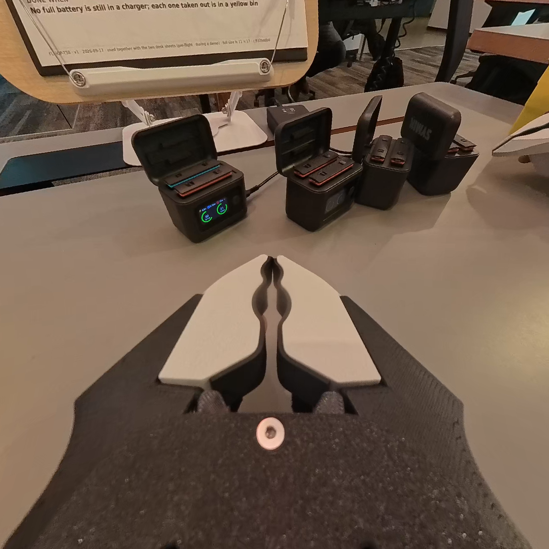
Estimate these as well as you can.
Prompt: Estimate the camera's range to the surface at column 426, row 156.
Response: 0.257 meters

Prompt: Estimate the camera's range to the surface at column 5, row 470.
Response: 0.128 meters

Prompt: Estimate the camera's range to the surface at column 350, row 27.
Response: 3.151 meters

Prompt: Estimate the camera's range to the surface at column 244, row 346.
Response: 0.073 meters

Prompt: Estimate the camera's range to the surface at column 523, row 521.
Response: 0.116 meters

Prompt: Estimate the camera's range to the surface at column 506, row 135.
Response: 0.398 meters

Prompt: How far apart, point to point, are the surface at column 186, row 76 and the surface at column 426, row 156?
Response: 0.275 meters

